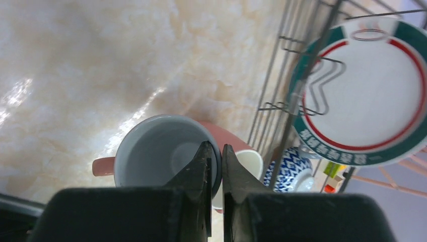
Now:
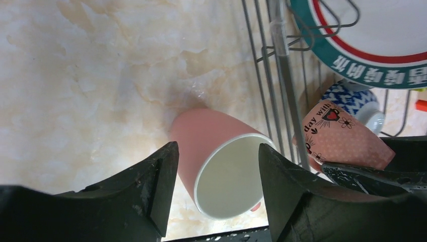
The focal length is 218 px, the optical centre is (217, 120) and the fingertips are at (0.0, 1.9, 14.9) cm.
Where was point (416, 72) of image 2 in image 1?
[345, 155]
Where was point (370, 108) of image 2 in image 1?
[307, 172]
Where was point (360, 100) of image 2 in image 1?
[304, 164]
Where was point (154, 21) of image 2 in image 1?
[214, 53]
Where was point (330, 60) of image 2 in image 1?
[299, 129]
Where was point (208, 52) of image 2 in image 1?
[231, 88]
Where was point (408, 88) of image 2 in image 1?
[337, 164]
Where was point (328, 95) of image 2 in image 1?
[285, 153]
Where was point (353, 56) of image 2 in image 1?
[314, 133]
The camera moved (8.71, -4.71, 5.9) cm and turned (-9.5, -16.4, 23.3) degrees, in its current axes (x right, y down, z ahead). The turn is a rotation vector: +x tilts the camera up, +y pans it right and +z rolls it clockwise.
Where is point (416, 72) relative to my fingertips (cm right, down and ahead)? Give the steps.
In image 1: (345, 155)
Lens distortion: small
Corrected for the turn = (345, 155) rotated by (9.5, 16.4, -23.3) degrees = (446, 41)
Shift in y = 41 - 72 = -31 px
Pixels from centre = 41 - 120 = -79 px
Depth = (focal length * move down - pixels from centre * move ahead) / shift = (218 * (-4.71) - (-79) * 5.9) / (-31) = (-1026.78 - (-466.1)) / (-31) = -560.68 / (-31) = 18.1 cm
Right of the camera: about 16.7 cm
Down from the camera: about -4.1 cm
Offset = (right, down, depth) - fingertips = (16.7, -4.1, 18.1) - (0.0, 1.9, 14.9) = (16.7, -6.0, 3.2) cm
Would closing now pinch that exact spot? no
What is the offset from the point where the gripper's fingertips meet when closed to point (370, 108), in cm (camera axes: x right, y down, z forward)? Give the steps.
In image 1: (307, 172)
Lens distortion: small
Corrected for the turn = (307, 172) rotated by (9.5, 16.4, -23.3) degrees = (398, 81)
Shift in x = 398 - 370 = 28 px
Pixels from centre = 398 - 217 = 181 px
Depth = (focal length * move right - pixels from centre * move ahead) / shift = (218 * 8.71 - 181 * 5.9) / 28 = (1898.78 - 1067.9) / 28 = 830.88 / 28 = 29.7 cm
Right of the camera: about 21.2 cm
Down from the camera: about -1.8 cm
Offset = (right, down, depth) - fingertips = (21.2, -1.8, 29.7) - (0.0, 1.9, 14.9) = (21.2, -3.7, 14.8) cm
Would closing now pinch that exact spot? no
